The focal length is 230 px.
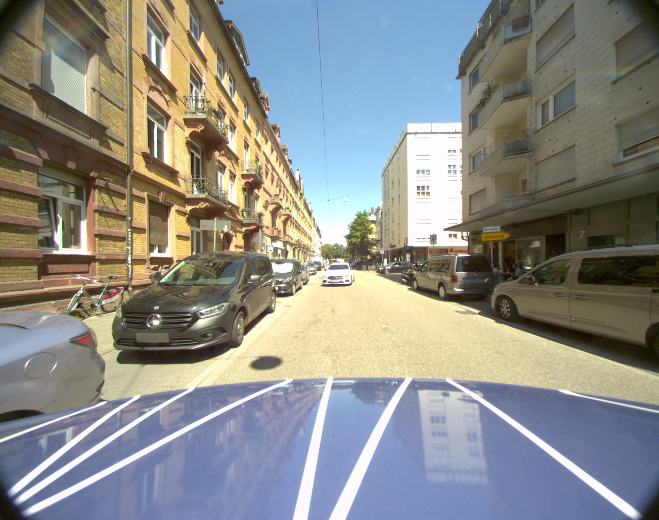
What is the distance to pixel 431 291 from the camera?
10.3m

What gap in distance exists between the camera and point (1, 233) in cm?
463

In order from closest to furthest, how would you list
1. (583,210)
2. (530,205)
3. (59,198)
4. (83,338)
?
(83,338), (59,198), (583,210), (530,205)

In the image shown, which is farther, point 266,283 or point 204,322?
point 266,283

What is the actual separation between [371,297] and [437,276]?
2954 millimetres

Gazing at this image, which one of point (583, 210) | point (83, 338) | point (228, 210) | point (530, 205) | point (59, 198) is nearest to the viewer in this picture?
point (83, 338)

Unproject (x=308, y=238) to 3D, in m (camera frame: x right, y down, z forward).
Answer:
(-5.98, -6.40, 61.61)

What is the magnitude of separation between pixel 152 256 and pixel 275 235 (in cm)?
1532

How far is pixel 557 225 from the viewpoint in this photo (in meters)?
9.99

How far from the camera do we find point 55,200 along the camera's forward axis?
674cm

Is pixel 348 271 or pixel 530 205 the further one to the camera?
pixel 348 271

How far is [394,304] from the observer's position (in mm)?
8976

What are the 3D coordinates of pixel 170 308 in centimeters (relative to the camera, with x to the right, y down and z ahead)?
(-229, 66, 331)

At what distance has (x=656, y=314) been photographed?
3.28 m

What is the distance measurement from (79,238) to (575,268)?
11.4 meters

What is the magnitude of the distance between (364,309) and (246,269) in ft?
14.2

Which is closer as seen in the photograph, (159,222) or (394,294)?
(159,222)

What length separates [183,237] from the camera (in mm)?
10238

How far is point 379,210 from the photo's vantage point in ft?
201

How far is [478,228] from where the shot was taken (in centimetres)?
1391

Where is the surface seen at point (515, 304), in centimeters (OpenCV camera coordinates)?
(469, 107, 588)

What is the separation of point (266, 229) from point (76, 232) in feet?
55.9

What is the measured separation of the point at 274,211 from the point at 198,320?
24.1 meters
